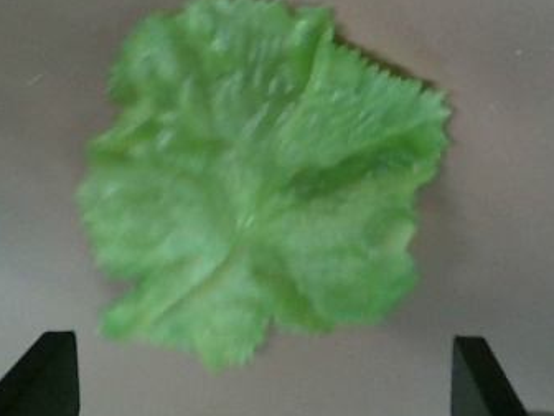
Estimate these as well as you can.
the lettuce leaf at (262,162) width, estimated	110 mm
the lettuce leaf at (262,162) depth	202 mm
